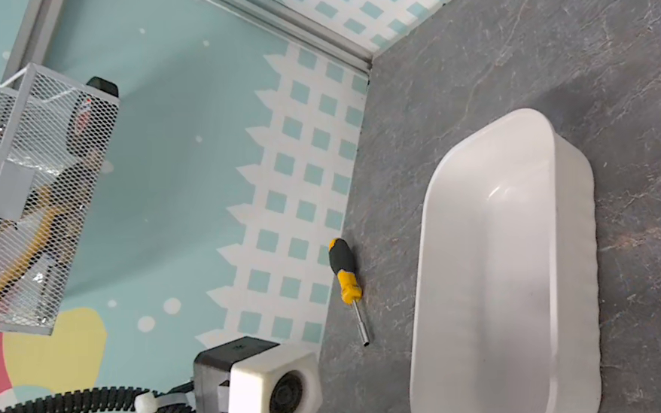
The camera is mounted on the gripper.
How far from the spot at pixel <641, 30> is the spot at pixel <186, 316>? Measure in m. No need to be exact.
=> I'd say 0.68 meters.
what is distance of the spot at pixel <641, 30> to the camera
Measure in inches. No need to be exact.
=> 14 inches or so.
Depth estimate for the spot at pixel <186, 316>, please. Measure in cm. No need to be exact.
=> Maybe 80 centimeters.
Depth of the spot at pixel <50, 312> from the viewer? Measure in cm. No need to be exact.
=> I'd say 62 centimeters.
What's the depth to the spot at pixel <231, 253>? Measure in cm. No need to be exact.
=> Roughly 84 centimeters from the viewpoint.
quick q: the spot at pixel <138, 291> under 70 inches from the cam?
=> Yes.
